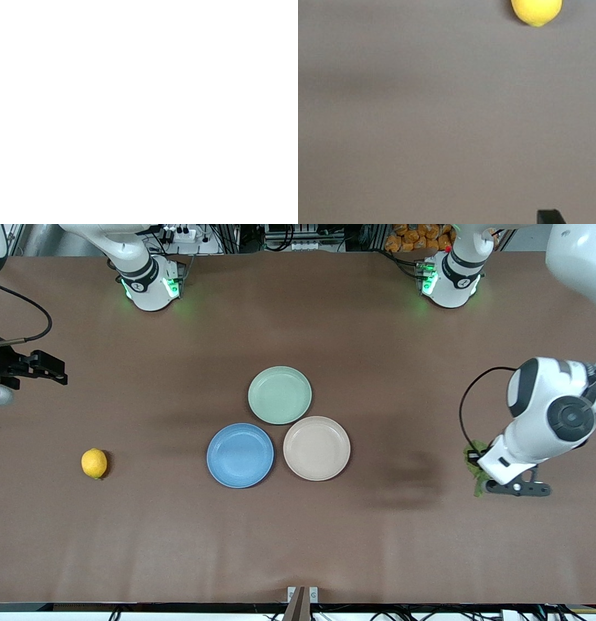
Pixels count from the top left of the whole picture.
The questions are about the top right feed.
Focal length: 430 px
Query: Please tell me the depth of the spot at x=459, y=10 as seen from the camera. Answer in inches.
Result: Approximately 21.4in
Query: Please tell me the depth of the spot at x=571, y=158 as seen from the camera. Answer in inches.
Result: Approximately 24.1in
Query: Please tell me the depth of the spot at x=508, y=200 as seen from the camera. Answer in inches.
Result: Approximately 24.9in
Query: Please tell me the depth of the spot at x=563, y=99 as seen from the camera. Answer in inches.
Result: Approximately 23.0in
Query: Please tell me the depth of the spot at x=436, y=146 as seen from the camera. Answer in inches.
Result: Approximately 23.9in
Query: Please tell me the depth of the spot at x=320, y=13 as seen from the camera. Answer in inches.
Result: Approximately 21.5in
